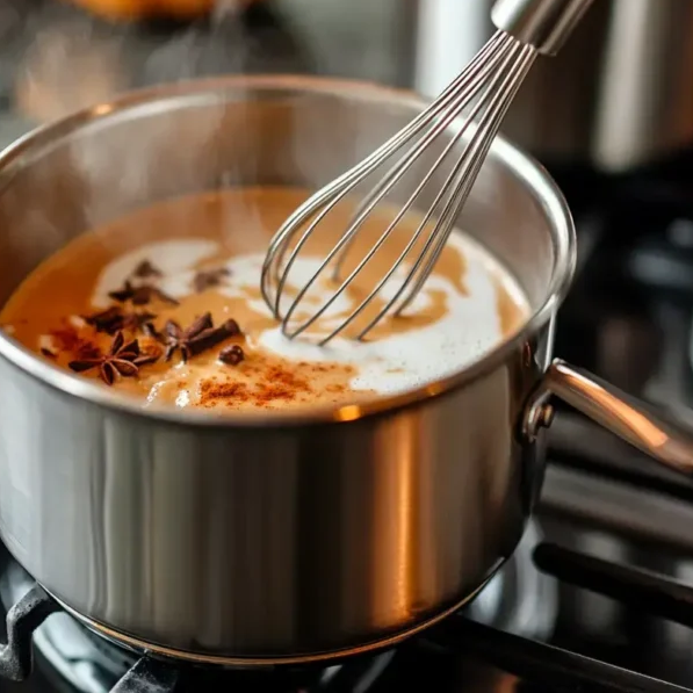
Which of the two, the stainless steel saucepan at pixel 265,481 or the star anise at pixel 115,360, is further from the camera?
star anise
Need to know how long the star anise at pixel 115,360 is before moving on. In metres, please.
0.026
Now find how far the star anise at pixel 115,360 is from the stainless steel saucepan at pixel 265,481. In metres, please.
0.115
